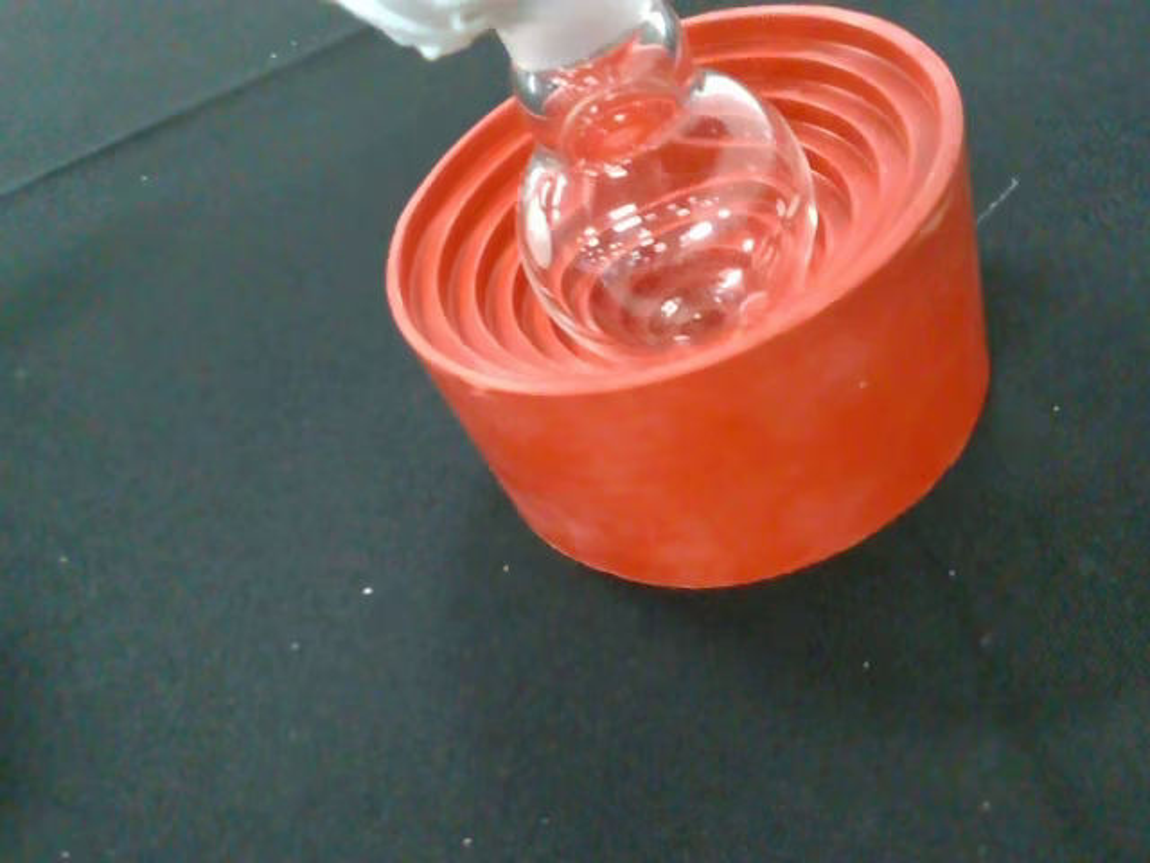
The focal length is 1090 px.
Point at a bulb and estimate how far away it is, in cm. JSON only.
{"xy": [669, 220], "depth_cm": 17.6}
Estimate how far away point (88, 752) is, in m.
0.208
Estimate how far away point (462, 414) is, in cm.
17.9
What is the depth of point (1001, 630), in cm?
16.3
